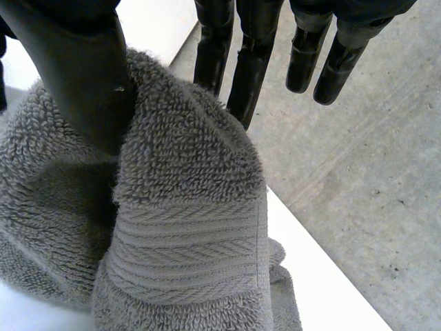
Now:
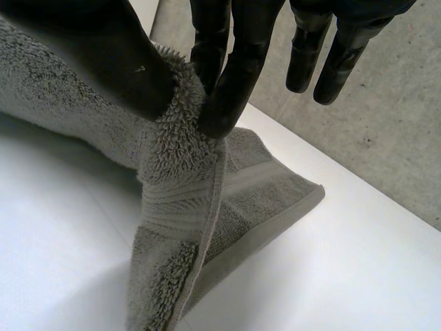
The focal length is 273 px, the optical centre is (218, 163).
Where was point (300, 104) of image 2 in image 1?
[320, 198]
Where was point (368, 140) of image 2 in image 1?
[396, 269]
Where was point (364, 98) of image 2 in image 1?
[400, 217]
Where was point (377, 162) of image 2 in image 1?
[402, 299]
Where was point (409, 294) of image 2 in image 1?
out of view
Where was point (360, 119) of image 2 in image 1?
[389, 240]
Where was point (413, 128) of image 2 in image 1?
out of view
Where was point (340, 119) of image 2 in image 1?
[364, 232]
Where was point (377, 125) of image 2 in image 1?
[411, 255]
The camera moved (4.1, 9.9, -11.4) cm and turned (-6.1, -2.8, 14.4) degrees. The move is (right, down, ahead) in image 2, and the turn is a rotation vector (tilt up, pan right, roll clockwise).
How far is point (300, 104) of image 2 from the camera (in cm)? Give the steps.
Same point in image 1: (320, 198)
Lens distortion: small
With the camera's turn undone = (320, 198) rotated by (6.1, 2.8, -14.4) degrees = (337, 141)
Disparity in x = 337 - 300 = 37 px
Pixels from centre = 337 - 218 = 119 px
Depth = (focal length * move right - pixels from centre * move ahead) / disparity = (273 * 4.1 - 119 * (-11.4)) / 37 = (1119.3 - (-1356.6)) / 37 = 2475.9 / 37 = 66.9 cm
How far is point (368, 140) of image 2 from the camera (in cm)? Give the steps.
Same point in image 1: (396, 269)
Lens distortion: small
With the camera's turn undone = (396, 269) rotated by (6.1, 2.8, -14.4) degrees = (428, 191)
Disparity in x = 428 - 368 = 60 px
Pixels from centre = 428 - 218 = 210 px
Depth = (focal length * move right - pixels from centre * move ahead) / disparity = (273 * 4.1 - 210 * (-11.4)) / 60 = (1119.3 - (-2394)) / 60 = 3513.3 / 60 = 58.6 cm
